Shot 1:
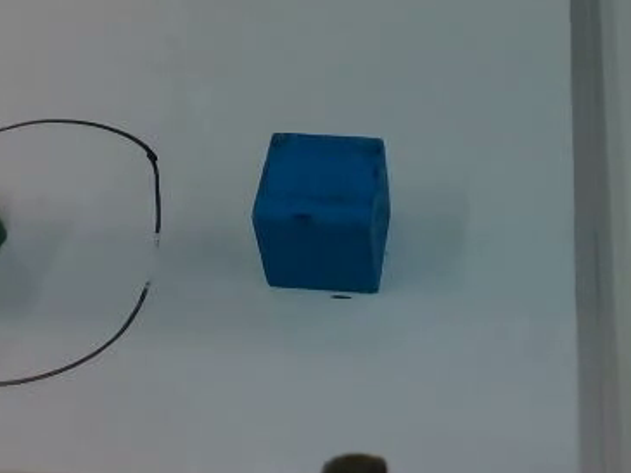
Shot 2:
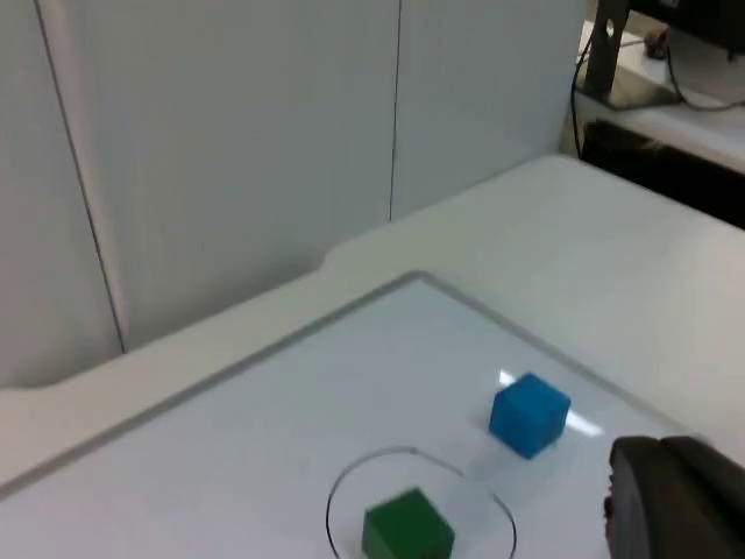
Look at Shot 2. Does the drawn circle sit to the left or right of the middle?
Right.
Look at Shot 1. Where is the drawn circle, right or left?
Left.
